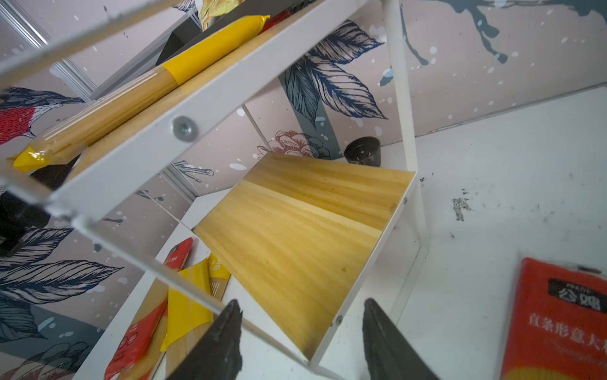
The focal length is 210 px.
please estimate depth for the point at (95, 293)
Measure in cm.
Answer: 59.0 cm
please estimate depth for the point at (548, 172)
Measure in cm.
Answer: 33.3 cm
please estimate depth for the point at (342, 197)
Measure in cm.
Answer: 26.0 cm
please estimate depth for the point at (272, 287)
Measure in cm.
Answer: 21.7 cm
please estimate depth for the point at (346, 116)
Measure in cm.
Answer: 57.2 cm
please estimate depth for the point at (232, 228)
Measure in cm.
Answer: 31.7 cm
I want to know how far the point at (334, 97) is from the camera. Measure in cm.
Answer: 54.9 cm
